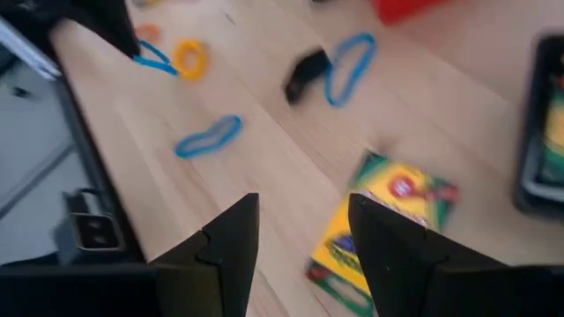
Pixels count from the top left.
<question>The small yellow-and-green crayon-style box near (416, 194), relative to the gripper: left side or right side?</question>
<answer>The small yellow-and-green crayon-style box? right.</answer>
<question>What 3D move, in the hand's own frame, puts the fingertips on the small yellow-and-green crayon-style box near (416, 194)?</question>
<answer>Go 8.8 centimeters to the right, 4.3 centimeters down and 8.9 centimeters forward.</answer>
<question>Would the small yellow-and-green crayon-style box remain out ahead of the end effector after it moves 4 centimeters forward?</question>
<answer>yes</answer>
